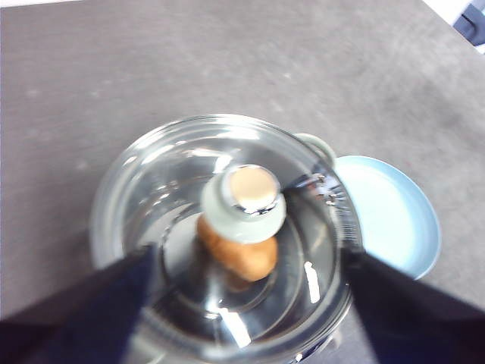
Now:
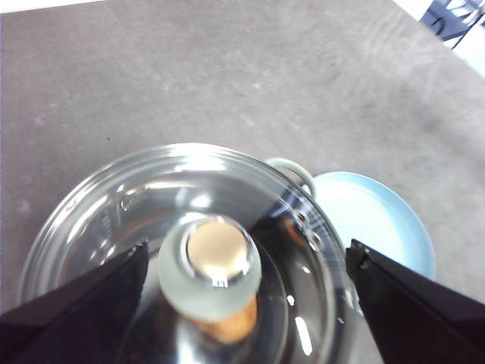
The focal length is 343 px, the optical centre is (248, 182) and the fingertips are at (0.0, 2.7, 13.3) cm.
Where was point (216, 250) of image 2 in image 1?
[251, 188]
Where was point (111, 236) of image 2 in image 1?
[159, 188]
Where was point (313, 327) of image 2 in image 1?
[322, 279]
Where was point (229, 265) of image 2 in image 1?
[261, 200]
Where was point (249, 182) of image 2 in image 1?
[279, 151]
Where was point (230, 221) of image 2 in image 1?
[264, 168]
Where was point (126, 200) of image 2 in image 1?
[174, 159]
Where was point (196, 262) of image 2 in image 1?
[235, 194]
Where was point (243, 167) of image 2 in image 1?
[274, 138]
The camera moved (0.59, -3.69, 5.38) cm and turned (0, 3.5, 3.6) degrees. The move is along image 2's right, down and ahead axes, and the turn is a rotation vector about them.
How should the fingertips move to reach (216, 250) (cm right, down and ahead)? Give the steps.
In image 1: (251, 188)
Lens distortion: small
Without the rotation = (251, 188) rotated by (0, -3.5, -3.6) degrees = (230, 188)
Shift in y = 188 − 250 = -62 px
Pixels from centre = 188 − 182 = 6 px
Depth = (focal length × move down − pixels from centre × move ahead) / shift = (343 × (-3.69) − 6 × 5.38) / (-62) = (-1265.67 − 32.28) / (-62) = -1297.95 / (-62) = 20.9 cm
Right of the camera = (x − centre x) × depth / focal length = (216 − 248) × 20.9 / 343 = -1.9 cm
Down from the camera = (y − centre y) × depth / focal length = (250 − 182) × 20.9 / 343 = 4.1 cm
Offset = (right, down, depth) − fingertips = (-1.9, 4.1, 20.9) − (0.0, 2.7, 13.3) = (-1.9, 1.4, 7.6) cm
Between the fingers? no
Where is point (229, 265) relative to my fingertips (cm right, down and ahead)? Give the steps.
In image 1: (261, 200)
Lens distortion: small
Without the rotation = (261, 200) rotated by (0, -3.5, -3.6) degrees = (241, 200)
Shift in y = 200 − 265 = -65 px
Pixels from centre = 200 − 182 = 18 px
Depth = (focal length × move down − pixels from centre × move ahead) / shift = (343 × (-3.69) − 18 × 5.38) / (-65) = (-1265.67 − 96.84) / (-65) = -1362.51 / (-65) = 21.0 cm
Right of the camera = (x − centre x) × depth / focal length = (229 − 248) × 21.0 / 343 = -1.2 cm
Down from the camera = (y − centre y) × depth / focal length = (265 − 182) × 21.0 / 343 = 5.1 cm
Offset = (right, down, depth) − fingertips = (-1.2, 5.1, 21.0) − (0.0, 2.7, 13.3) = (-1.2, 2.4, 7.7) cm
Between the fingers? no
